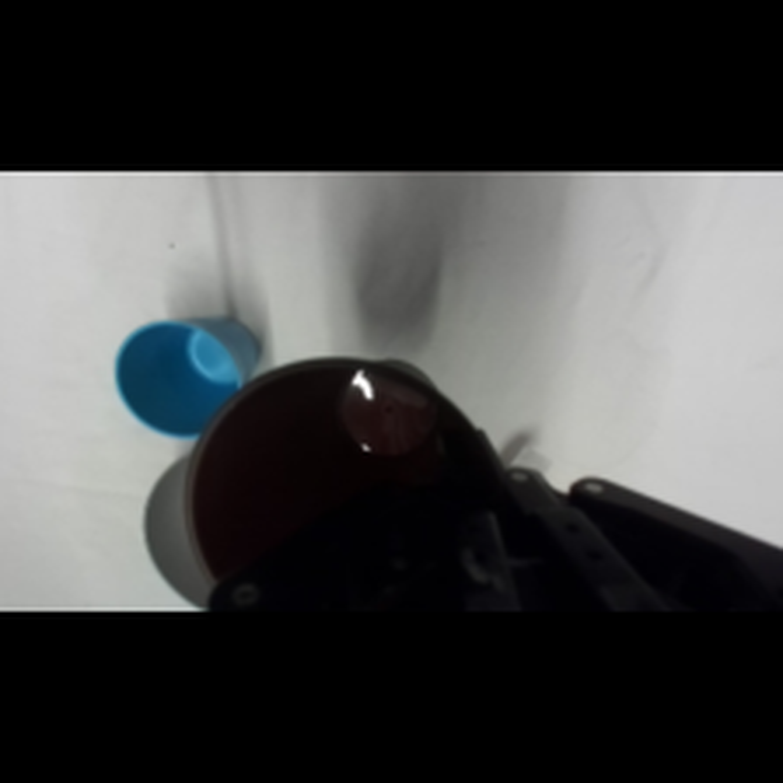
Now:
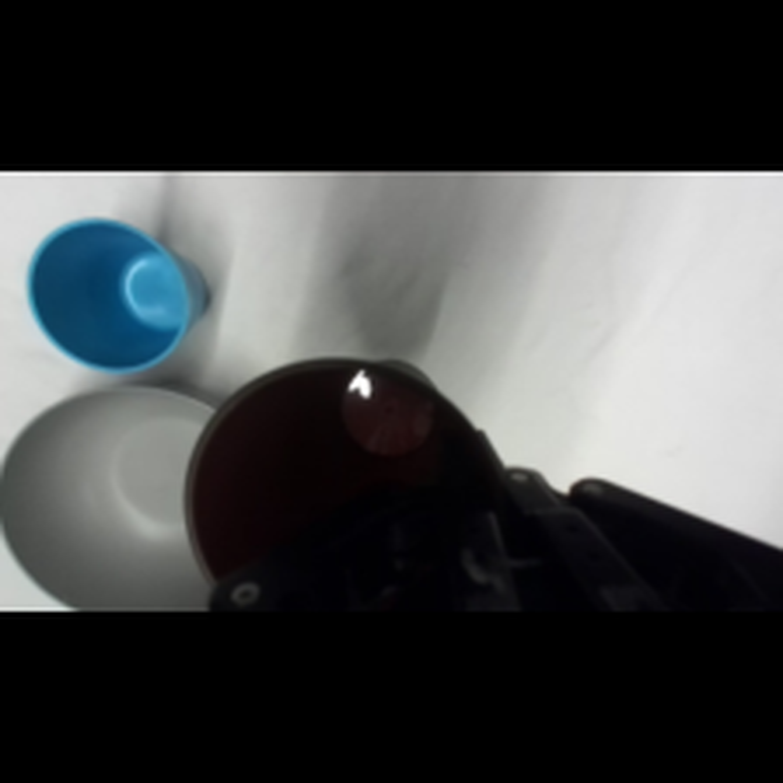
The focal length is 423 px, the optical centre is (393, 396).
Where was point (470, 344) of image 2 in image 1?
[503, 324]
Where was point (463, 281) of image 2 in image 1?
[480, 266]
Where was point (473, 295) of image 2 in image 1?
[494, 277]
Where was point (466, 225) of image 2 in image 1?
[469, 212]
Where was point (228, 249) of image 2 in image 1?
[263, 303]
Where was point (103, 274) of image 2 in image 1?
[173, 355]
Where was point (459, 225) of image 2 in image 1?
[462, 214]
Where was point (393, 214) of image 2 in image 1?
[396, 226]
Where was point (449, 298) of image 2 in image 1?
[471, 287]
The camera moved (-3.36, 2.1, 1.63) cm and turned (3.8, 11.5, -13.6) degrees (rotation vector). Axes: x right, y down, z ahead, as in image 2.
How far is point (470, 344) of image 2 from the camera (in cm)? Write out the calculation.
Same point in image 1: (503, 324)
Lens distortion: small
Without the rotation = (503, 324) rotated by (-3.8, -11.5, 13.6) degrees = (426, 371)
Disparity in x = 426 - 470 = -44 px
Pixels from centre = 426 - 393 = 33 px
Depth = (focal length * move right - pixels from centre * move ahead) / disparity = (423 * (-3.36) - 33 * 1.63) / (-44) = (-1421.28 - 53.79) / (-44) = -1475.07 / (-44) = 33.5 cm
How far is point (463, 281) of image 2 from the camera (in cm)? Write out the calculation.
Same point in image 1: (480, 266)
Lens distortion: small
Without the rotation = (480, 266) rotated by (-3.8, -11.5, 13.6) degrees = (417, 312)
Disparity in x = 417 - 463 = -46 px
Pixels from centre = 417 - 393 = 24 px
Depth = (focal length * move right - pixels from centre * move ahead) / disparity = (423 * (-3.36) - 24 * 1.63) / (-46) = (-1421.28 - 39.12) / (-46) = -1460.4 / (-46) = 31.7 cm
